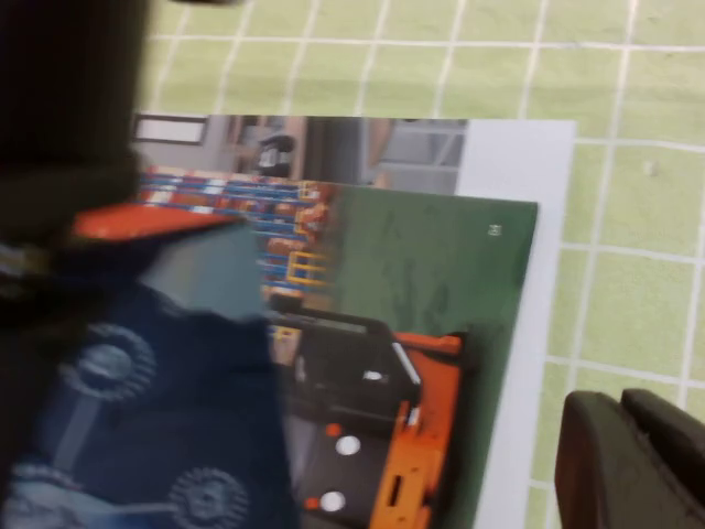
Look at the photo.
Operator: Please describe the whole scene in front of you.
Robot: A printed page with a white border lies on a light green surface marked with a white grid, showing warehouse racks, a dark green area and an orange and black machine. A dark blue item with pale round designs covers part of the page at the lower left. Blurry dark shapes, probably parts of my gripper, show at the left edge and bottom right corner.
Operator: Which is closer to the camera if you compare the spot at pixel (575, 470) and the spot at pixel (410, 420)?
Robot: the spot at pixel (575, 470)
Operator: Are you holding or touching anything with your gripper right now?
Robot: Nothing looks clamped between my jaws, though I can't tell whether the one on the left is touching the item beside it.
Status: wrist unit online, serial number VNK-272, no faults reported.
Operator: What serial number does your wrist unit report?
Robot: VNK-272
